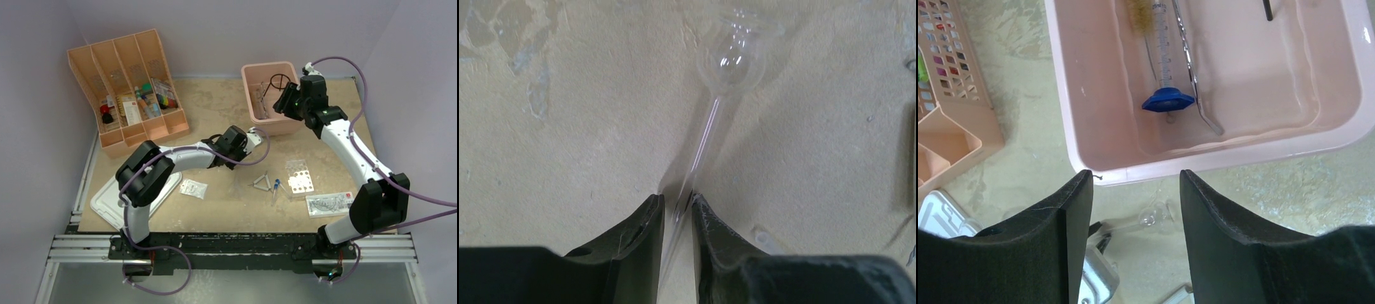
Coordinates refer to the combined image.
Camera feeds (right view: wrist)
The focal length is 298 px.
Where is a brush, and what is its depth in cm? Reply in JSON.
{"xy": [1137, 7], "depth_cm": 36.2}
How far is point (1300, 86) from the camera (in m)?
0.293
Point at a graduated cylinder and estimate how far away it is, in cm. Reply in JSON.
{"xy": [1164, 59], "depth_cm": 32.8}
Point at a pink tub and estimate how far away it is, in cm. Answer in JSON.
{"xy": [1363, 64], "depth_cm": 16.0}
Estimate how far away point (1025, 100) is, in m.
0.458
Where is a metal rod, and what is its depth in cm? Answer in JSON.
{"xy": [1189, 59], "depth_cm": 33.9}
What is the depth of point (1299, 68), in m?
0.289
